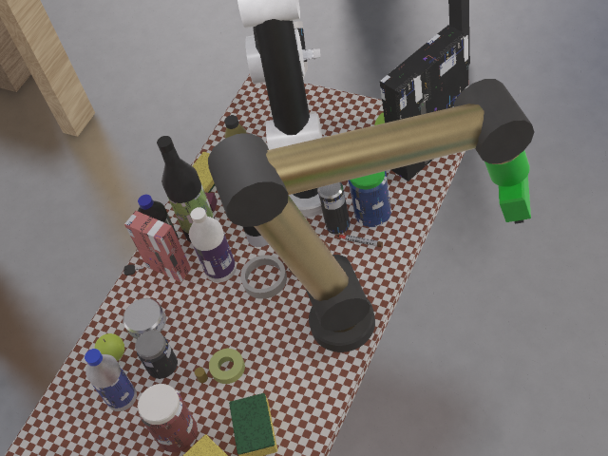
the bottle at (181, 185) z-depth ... 1.88 m
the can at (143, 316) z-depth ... 1.91 m
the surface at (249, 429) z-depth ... 1.72 m
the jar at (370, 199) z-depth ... 1.91 m
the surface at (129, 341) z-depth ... 1.92 m
